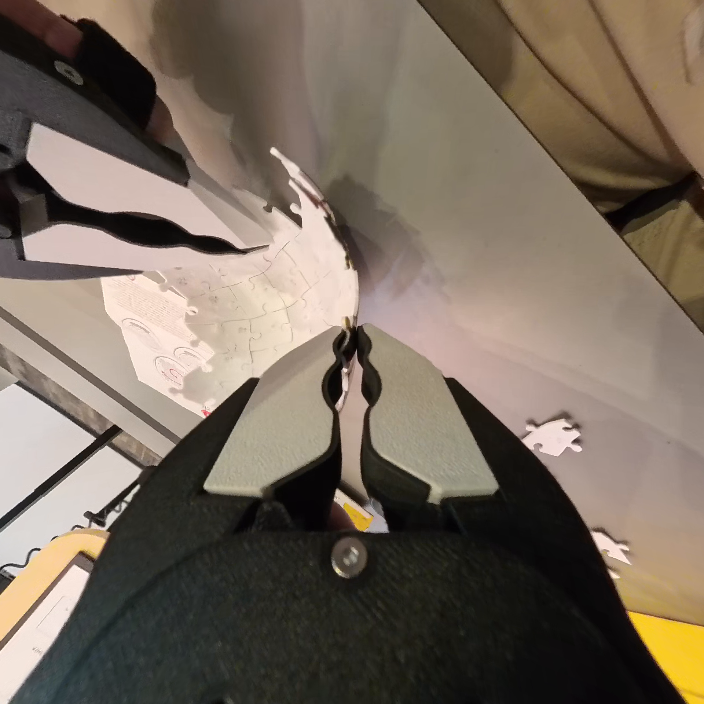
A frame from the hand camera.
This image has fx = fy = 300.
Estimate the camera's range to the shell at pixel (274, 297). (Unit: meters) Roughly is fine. 0.20 meters
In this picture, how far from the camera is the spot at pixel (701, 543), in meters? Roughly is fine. 0.20 meters
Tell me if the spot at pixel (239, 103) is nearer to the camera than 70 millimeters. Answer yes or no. no
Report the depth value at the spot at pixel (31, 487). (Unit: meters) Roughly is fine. 3.02 meters
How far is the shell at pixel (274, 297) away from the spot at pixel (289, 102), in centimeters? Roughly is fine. 11 centimeters
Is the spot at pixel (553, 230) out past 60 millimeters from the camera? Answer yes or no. yes
